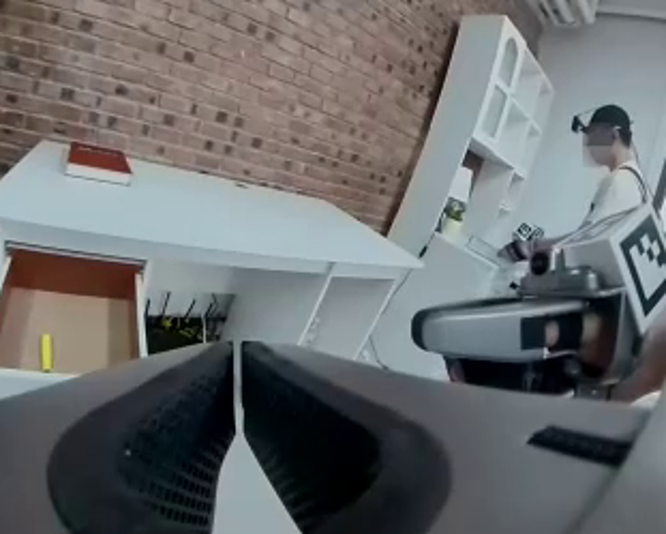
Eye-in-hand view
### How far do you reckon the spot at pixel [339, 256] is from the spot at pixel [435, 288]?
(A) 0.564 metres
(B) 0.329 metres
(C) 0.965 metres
(C) 0.965 metres

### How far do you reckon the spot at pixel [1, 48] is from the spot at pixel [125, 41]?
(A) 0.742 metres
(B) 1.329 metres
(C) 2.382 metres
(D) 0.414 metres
(D) 0.414 metres

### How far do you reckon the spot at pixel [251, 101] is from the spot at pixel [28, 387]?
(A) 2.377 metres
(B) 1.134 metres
(B) 1.134 metres

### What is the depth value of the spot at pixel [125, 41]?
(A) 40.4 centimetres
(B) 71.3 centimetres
(B) 71.3 centimetres

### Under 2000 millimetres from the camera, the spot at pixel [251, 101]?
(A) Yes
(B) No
(A) Yes

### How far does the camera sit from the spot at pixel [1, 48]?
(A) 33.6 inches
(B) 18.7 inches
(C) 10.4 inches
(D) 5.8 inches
(B) 18.7 inches

